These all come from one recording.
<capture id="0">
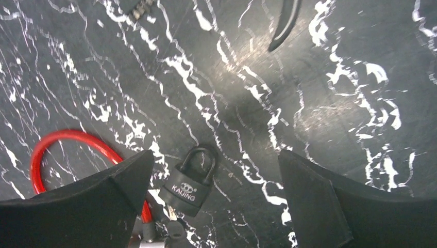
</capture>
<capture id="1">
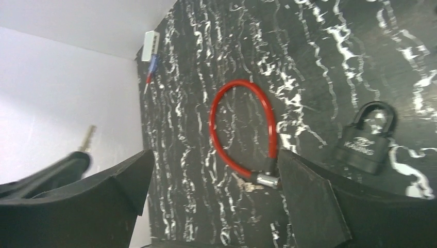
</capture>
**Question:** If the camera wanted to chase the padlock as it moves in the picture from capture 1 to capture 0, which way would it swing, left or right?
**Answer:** left

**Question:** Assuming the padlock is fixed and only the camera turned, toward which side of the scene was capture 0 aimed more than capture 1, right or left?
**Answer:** right

